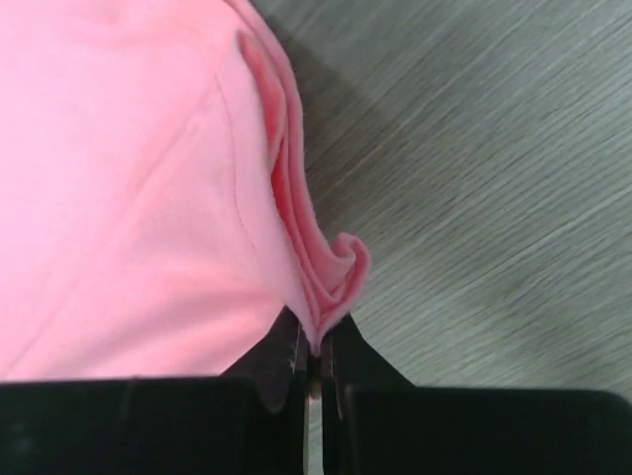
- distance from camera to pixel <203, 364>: 244 mm
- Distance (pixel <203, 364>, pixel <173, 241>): 65 mm
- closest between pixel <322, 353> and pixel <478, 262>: Pixel <322, 353>
